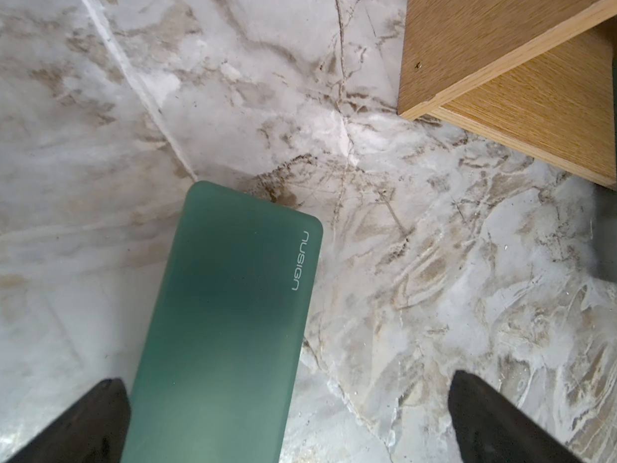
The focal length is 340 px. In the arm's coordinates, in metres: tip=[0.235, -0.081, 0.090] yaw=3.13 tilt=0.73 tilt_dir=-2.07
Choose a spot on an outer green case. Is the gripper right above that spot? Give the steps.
Outer green case: pixel (210, 397)
Spot straight below the gripper: (243, 350)
Offset right in the picture ≈ -0.014 m
Offset up in the picture ≈ -0.015 m
Picture right, in the arm's axes = (cos(yaw), sin(yaw)) = (cos(3.13), sin(3.13)) = (-1.000, 0.012)
Picture up, in the arm's axes = (-sin(yaw), cos(yaw)) = (-0.012, -1.000)
Move = offset right × picture right + offset up × picture up = -0.014 × (-1.000, 0.012) + (-0.015) × (-0.012, -1.000) = (0.014, 0.015) m
Target = tip + move = (0.235, -0.081) + (0.014, 0.015) = (0.249, -0.066) m
Distance to move = √(0.014² + 0.015²) = 0.021 m
Lined up (within 0.02 m)? 0.021 ≥ 0.02, so no
